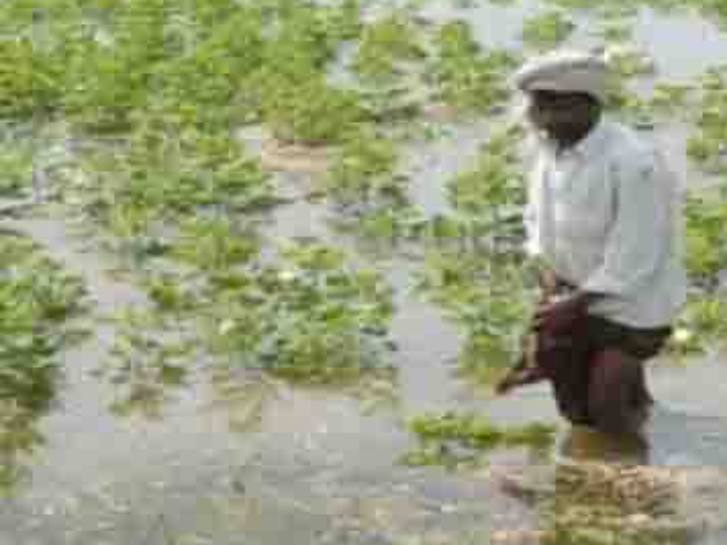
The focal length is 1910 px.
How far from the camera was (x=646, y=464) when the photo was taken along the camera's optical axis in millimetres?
6444

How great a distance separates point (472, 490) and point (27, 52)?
982 cm

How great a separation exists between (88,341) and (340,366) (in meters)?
1.20

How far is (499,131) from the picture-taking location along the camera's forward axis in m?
12.7

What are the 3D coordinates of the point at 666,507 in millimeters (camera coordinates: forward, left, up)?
(6011, -963, -746)

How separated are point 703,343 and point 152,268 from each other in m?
3.01

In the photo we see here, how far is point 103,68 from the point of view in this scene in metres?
14.2

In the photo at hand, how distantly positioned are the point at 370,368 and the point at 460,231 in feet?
6.51

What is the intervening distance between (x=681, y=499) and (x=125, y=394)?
2472 millimetres

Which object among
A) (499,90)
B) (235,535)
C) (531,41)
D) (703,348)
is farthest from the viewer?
(531,41)

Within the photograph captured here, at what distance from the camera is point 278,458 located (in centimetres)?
674

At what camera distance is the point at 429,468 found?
6.56 metres

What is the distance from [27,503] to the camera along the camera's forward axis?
6.43 metres

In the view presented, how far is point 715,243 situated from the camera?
890 centimetres

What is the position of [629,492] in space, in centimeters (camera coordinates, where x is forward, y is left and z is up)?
(617, -87, -72)

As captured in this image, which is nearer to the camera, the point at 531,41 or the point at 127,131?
the point at 127,131

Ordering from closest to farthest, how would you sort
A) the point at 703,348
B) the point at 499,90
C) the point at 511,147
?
the point at 703,348 → the point at 511,147 → the point at 499,90

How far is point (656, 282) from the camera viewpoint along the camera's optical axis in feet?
21.6

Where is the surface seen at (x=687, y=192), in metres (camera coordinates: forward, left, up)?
(10.51, -1.79, 0.44)

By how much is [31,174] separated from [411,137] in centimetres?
265

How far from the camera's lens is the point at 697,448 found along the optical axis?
6562mm

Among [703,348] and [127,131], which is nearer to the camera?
[703,348]

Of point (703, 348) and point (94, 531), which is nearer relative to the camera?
point (94, 531)
